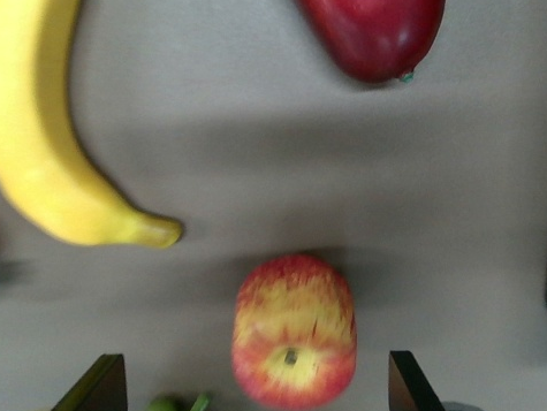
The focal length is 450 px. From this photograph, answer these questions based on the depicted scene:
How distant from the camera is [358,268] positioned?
263mm

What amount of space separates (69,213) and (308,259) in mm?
126

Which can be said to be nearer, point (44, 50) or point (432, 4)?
point (432, 4)

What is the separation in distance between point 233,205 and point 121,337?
0.383ft

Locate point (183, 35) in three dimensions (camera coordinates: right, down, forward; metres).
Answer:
(-0.045, -0.086, 0.224)

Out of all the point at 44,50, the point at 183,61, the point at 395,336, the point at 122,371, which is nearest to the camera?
the point at 122,371

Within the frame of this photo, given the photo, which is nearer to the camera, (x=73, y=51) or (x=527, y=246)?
(x=73, y=51)

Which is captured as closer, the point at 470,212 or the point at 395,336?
the point at 470,212

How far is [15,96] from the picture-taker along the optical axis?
0.675 feet

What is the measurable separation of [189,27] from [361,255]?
155 millimetres

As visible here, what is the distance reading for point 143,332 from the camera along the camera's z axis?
28.5cm

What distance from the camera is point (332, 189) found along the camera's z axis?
0.811 ft

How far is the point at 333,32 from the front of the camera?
0.588ft

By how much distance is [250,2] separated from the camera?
21.7 centimetres

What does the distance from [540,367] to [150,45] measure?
0.993 ft

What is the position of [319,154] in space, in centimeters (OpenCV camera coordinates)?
(2.5, -2.8, 24.1)

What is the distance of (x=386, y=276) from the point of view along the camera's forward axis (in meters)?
0.264

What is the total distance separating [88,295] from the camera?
0.278 meters

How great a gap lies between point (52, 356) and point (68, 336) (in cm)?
2.0

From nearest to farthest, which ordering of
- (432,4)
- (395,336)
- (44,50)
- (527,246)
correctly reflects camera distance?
(432,4), (44,50), (527,246), (395,336)

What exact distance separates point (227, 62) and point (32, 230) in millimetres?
151

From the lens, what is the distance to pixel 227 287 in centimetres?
27.1

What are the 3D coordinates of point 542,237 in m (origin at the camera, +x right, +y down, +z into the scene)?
(0.155, 0.019, 0.251)
